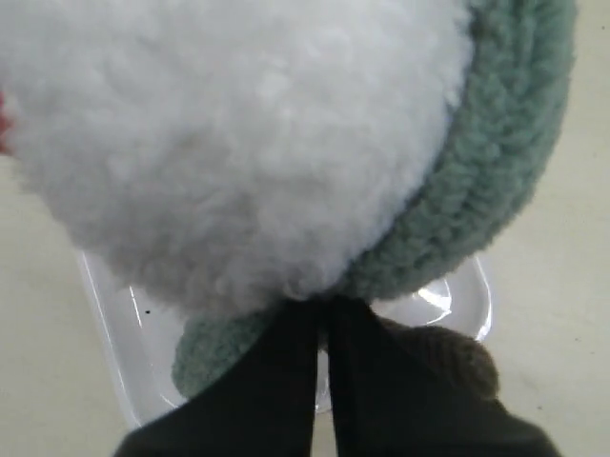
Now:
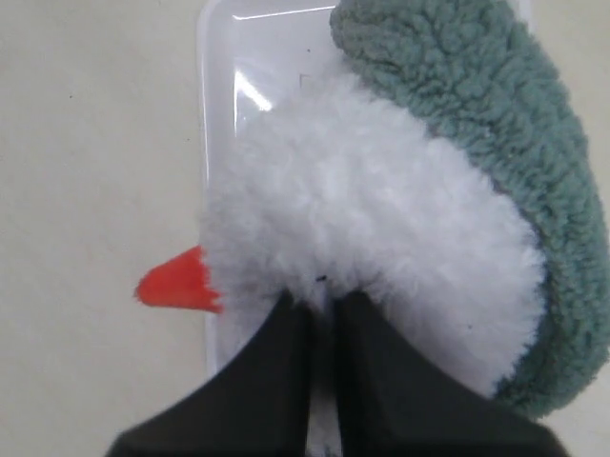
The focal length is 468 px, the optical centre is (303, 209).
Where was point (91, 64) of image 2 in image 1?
out of view
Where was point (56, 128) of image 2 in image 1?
out of view
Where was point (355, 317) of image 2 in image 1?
on the gripper
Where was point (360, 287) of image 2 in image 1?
moved
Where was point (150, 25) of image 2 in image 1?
out of view
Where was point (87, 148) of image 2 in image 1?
out of view
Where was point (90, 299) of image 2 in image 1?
out of view
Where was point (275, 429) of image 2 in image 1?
on the gripper
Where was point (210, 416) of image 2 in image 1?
on the gripper
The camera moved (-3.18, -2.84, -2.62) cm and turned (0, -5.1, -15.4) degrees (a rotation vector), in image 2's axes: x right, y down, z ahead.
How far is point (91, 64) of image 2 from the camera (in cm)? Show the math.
In image 1: out of view, so can't triangulate
Depth by eye: about 29.7 cm
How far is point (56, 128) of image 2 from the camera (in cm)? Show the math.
In image 1: out of view, so can't triangulate
Depth by eye: about 29.6 cm
